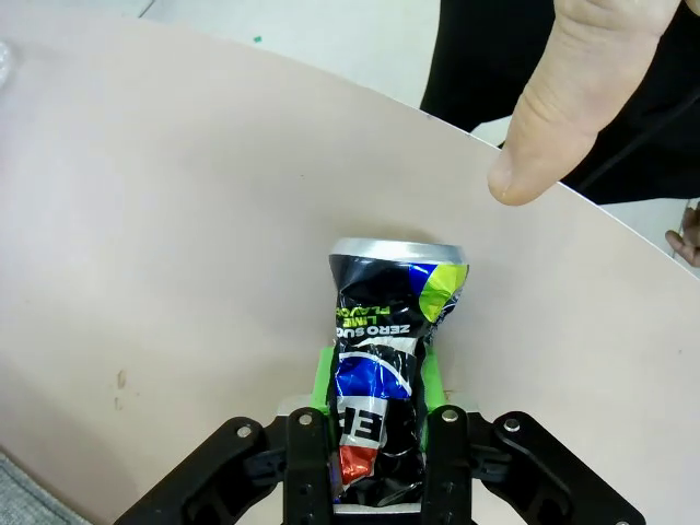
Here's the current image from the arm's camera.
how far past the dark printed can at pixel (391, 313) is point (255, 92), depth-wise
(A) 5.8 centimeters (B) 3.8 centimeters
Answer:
(B)
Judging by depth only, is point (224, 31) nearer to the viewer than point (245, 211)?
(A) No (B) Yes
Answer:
(A)
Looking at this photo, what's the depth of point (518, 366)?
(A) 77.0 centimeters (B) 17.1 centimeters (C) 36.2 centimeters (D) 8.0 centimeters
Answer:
(B)
